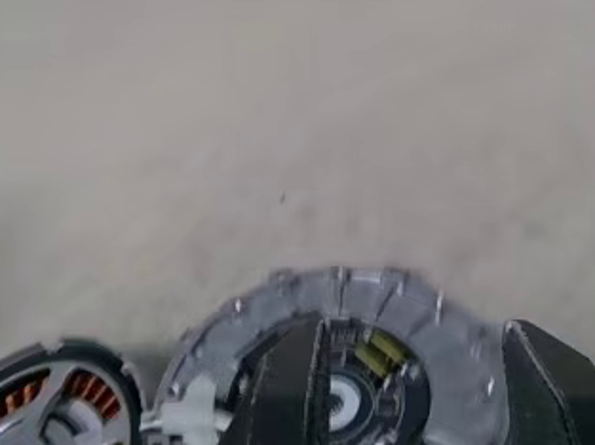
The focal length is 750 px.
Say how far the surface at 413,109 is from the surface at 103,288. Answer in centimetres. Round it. 13 cm.
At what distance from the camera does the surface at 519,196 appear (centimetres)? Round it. 22 cm.
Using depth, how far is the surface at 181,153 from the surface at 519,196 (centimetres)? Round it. 15 cm.
